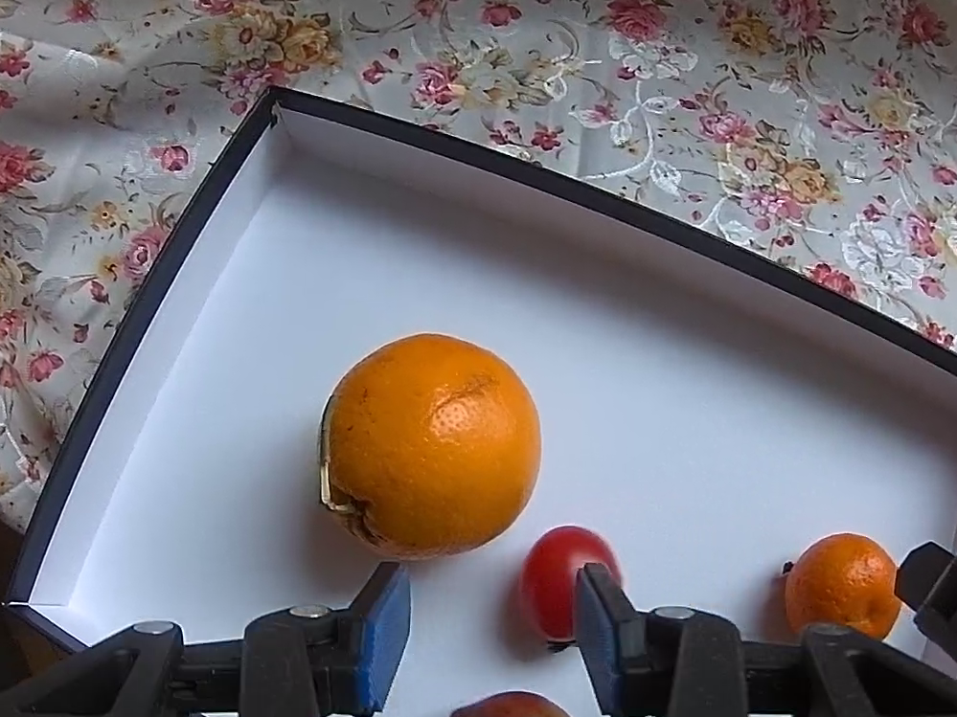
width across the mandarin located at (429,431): 62mm
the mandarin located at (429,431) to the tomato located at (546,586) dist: 64mm
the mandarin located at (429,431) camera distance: 186mm
